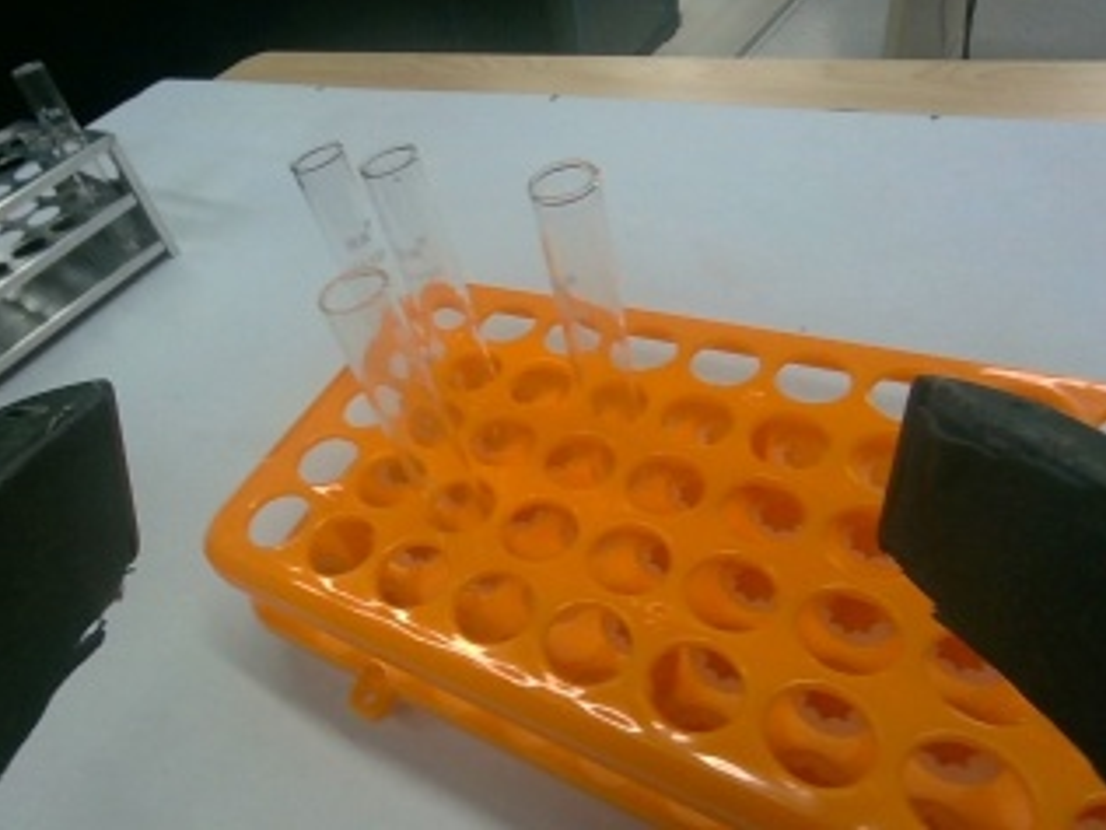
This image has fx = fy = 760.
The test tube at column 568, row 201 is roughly 0.6 inches across.
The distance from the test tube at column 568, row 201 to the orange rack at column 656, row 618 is 3.5 inches.
